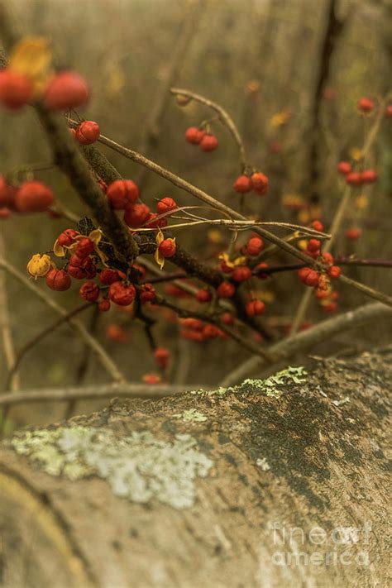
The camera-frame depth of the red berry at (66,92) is 161 mm.
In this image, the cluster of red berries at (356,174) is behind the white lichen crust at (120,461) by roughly 152 mm.
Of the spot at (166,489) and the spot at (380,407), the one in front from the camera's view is the spot at (166,489).
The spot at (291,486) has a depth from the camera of 199 mm.
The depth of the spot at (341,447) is 218 mm.
